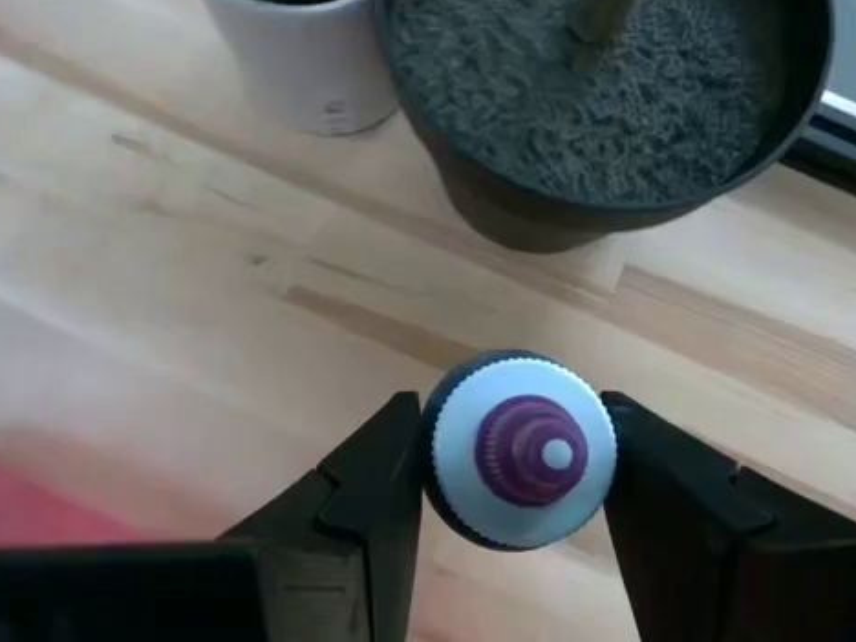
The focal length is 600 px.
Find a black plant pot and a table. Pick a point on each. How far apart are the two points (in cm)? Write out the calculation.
Black plant pot: pixel (595, 112), depth: about 16.0 cm
Table: pixel (85, 242), depth: about 22.7 cm
Difference in the image plane: about 18.3 cm
Depth difference = 22.7 - 16.0 = 6.7 cm
Straight-line distance = sqrt(difference in the image plane^2 + depth difference^2) = sqrt(18.3^2 + 6.7^2) = 19.5 cm
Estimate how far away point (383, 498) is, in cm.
6.8
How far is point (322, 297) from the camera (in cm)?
23.1
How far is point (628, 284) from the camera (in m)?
0.241
